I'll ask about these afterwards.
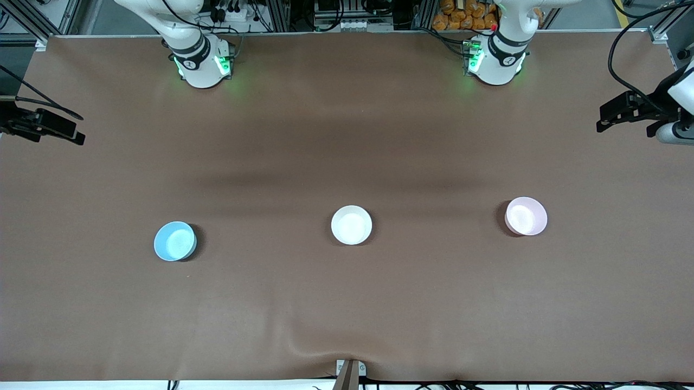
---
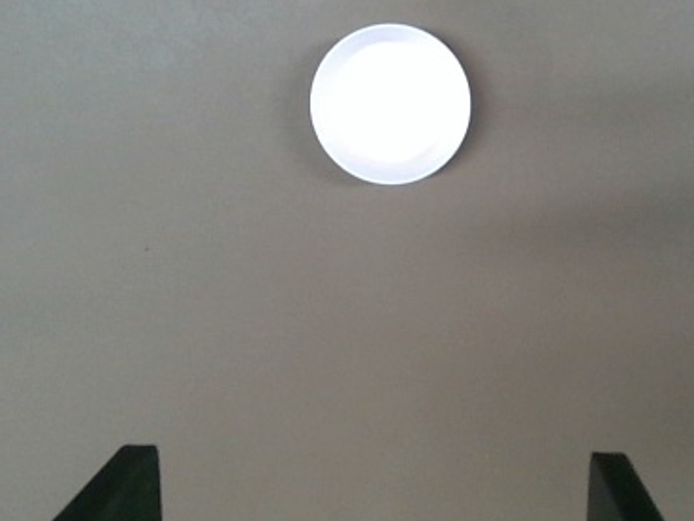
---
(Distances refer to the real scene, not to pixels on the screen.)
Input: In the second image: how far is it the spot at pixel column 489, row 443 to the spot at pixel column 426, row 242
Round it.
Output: 0.19m
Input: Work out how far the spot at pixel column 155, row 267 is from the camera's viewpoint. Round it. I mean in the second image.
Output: 0.63m
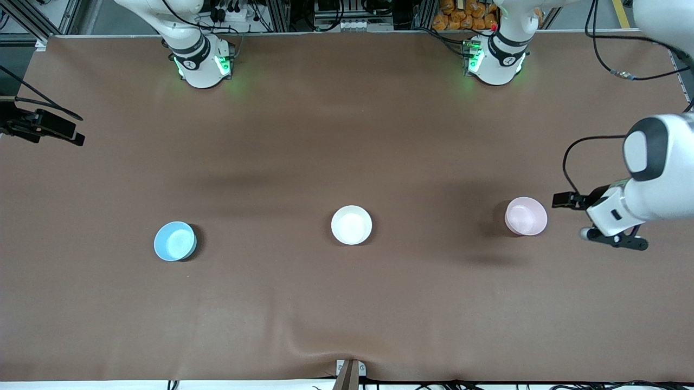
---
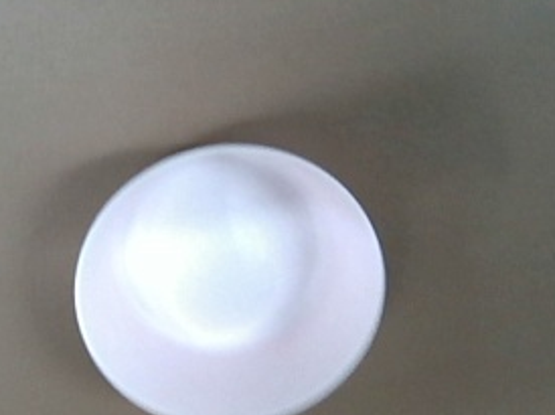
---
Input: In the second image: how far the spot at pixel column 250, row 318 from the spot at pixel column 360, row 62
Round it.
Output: 0.23m
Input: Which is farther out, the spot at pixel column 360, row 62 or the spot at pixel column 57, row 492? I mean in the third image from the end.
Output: The spot at pixel column 57, row 492
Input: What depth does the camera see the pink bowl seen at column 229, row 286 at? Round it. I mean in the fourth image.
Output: 0.34m
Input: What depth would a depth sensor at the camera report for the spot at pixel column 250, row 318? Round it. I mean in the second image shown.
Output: 0.64m
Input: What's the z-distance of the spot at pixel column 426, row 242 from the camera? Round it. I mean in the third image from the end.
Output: 0.60m
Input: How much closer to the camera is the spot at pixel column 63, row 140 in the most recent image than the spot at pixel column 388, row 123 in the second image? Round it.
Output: 0.26m
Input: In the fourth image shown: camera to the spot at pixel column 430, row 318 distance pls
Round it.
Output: 0.36m
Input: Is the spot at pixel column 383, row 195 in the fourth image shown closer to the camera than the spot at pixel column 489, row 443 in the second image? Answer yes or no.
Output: Yes
